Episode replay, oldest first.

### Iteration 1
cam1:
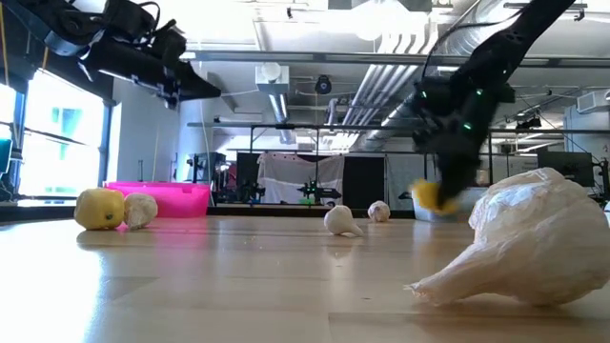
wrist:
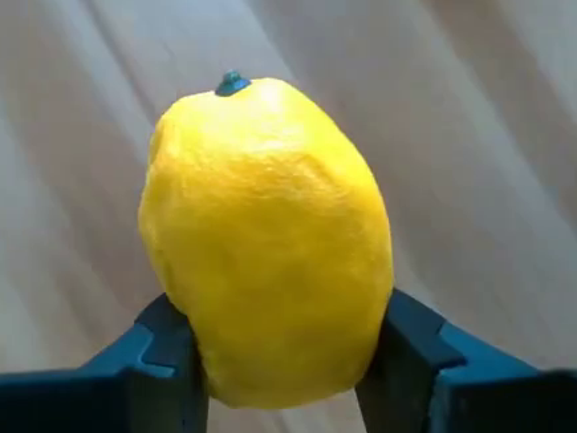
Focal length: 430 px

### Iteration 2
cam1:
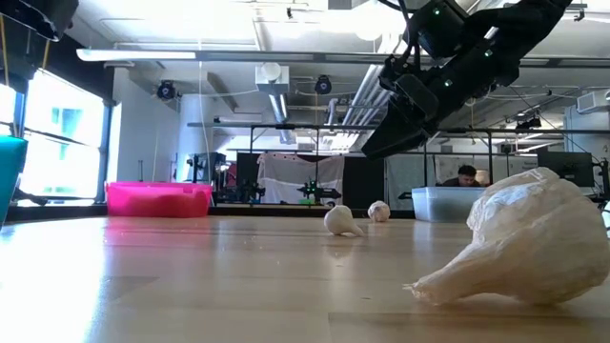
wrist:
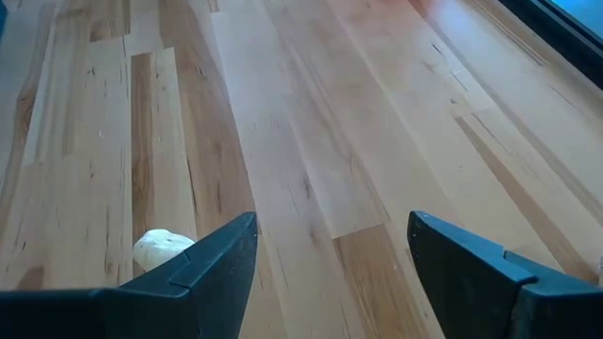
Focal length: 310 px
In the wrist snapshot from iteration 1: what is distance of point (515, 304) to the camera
The camera is 0.131 m from point (515, 304).
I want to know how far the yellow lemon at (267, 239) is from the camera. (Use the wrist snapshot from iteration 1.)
It's 0.070 m away.
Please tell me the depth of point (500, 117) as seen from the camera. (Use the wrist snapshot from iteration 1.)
It's roughly 0.129 m from the lens.
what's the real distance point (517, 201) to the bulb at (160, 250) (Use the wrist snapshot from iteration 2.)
Around 0.241 m, point to point.
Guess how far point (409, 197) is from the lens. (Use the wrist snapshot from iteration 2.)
Depth: 0.224 m.
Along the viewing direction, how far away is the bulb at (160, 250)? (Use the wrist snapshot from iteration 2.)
0.184 m from the camera.
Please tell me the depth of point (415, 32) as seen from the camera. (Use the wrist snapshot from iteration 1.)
The depth is 0.130 m.
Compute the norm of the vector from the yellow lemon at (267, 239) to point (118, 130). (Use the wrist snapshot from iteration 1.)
I'd say 0.090 m.
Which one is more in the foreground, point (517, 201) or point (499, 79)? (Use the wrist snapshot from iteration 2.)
Point (517, 201) is closest.
